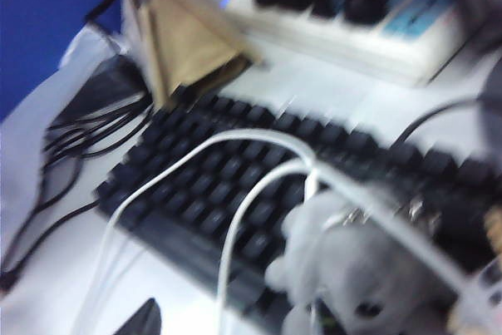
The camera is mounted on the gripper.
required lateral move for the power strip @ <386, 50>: Right.
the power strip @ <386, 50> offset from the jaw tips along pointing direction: 243 mm.
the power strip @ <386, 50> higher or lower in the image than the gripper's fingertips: Higher.
